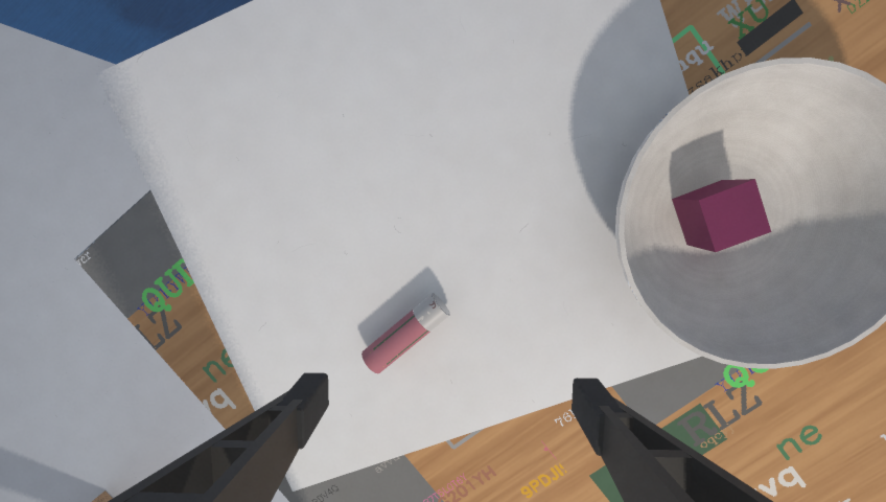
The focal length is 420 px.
**How far does the bowl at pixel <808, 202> lie from the point of view of this shot?**
Approximately 28.7 centimeters

**How far does the cube lie from the point of view of this shot?**
Approximately 26.2 centimeters

**How far does the battery lie from the point of view of this shot?**
Approximately 30.4 centimeters

**How far does point <833, 474> lie from the point of view of this shot?**
Approximately 32.5 centimeters

**How far does point <844, 407> lie from the point of view of this shot?**
Approximately 31.7 centimeters

**How far does point <860, 293> lie from the point of view of this shot?**
Approximately 26.4 centimeters

**Is the target, the bowl, left or right of where the fingers are?**
Right

**Check the wrist cam and decide if the hand goes up or down to aim at the cube.**
Up

